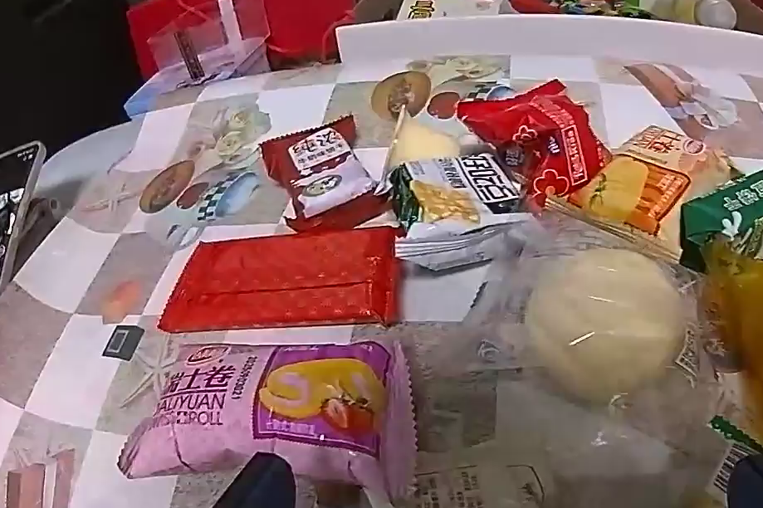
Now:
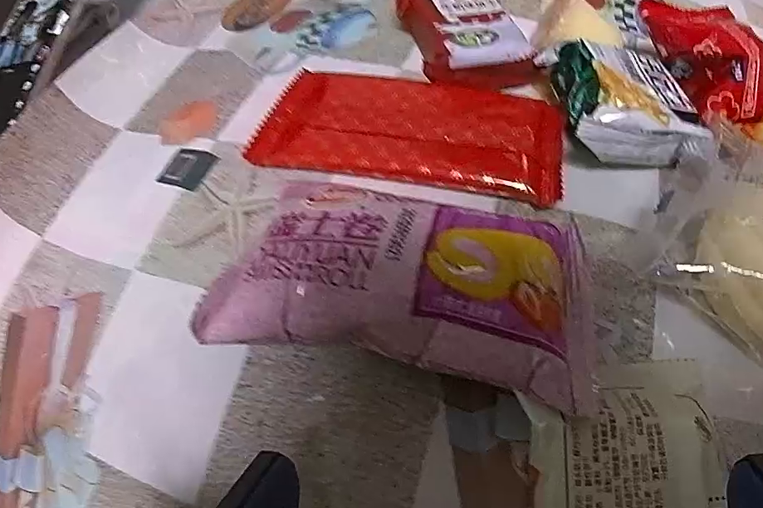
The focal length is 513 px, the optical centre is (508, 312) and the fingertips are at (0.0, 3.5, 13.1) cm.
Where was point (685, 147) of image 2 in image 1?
[510, 234]
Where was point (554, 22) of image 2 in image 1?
[394, 148]
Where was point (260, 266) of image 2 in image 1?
[156, 417]
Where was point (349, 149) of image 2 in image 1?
[233, 308]
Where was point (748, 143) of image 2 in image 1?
[565, 213]
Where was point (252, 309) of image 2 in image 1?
[155, 449]
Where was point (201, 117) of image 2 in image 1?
[129, 296]
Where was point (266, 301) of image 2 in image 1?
[161, 442]
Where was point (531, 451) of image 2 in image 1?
out of view
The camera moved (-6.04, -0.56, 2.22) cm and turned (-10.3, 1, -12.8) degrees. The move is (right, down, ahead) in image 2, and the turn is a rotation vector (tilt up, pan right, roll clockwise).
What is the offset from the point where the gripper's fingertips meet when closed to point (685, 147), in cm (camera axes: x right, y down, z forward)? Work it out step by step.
Same point in image 1: (510, 234)
Lens distortion: too large to triangulate
Depth by eye ≈ 18.1 cm
Right of the camera ≈ 6.8 cm
Down from the camera ≈ -6.3 cm
From the fingertips = (right, down, depth) - fingertips = (6.8, -6.3, 18.1) - (0.0, 3.5, 13.1) = (6.8, -9.8, 5.0) cm
Would closing now pinch that exact spot? no
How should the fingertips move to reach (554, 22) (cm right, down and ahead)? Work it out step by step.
Same point in image 1: (394, 148)
Lens distortion: too large to triangulate
Depth by eye ≈ 20.3 cm
Right of the camera ≈ 2.0 cm
Down from the camera ≈ -13.0 cm
From the fingertips = (right, down, depth) - fingertips = (2.0, -13.0, 20.3) - (0.0, 3.5, 13.1) = (2.0, -16.5, 7.2) cm
Would closing now pinch that exact spot? no
